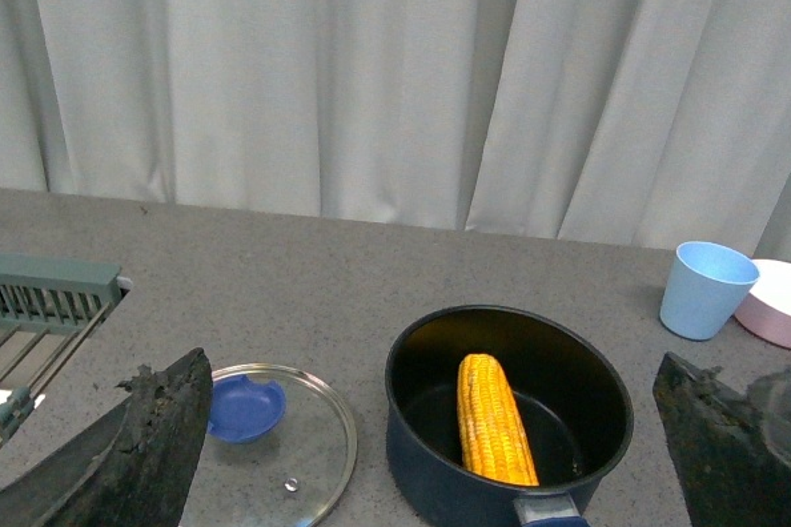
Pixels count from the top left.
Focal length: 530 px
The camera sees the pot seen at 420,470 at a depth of 341 millimeters.
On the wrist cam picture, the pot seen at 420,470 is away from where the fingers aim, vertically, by 214 millimeters down.
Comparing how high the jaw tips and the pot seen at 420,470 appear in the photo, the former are higher.
